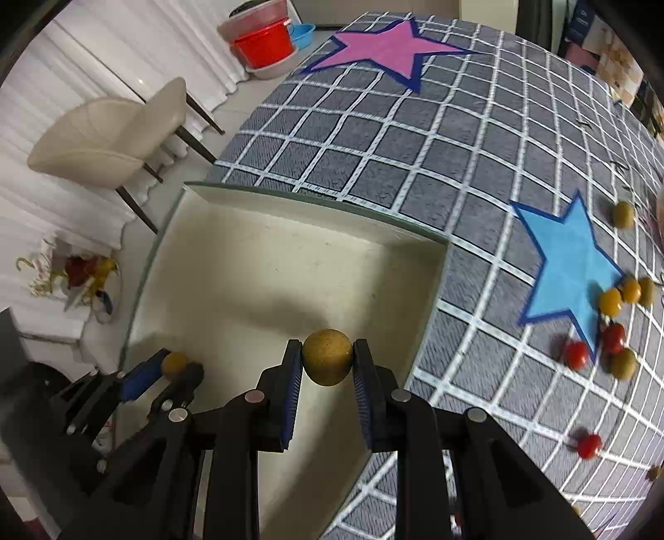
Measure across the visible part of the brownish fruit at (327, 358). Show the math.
Real span ~ 2.6 cm
Endpoints: (327, 328), (327, 386)
Span in pixels = 386 - 328 = 58 px
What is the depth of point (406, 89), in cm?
18.9
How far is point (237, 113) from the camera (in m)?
1.104
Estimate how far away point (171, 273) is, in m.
0.203
